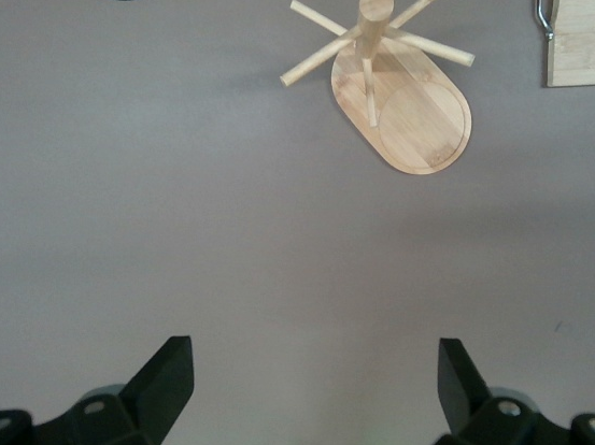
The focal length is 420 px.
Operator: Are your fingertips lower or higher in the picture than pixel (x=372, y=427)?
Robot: In the picture, the fingertips appear higher than pixel (x=372, y=427).
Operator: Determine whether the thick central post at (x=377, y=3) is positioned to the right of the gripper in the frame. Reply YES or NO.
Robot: YES
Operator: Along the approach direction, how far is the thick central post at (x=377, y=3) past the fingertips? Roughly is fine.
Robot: Still 0.14m.
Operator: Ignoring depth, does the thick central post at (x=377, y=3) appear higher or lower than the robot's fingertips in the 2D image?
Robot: In the 2D image, the thick central post at (x=377, y=3) appears higher than the robot's fingertips.
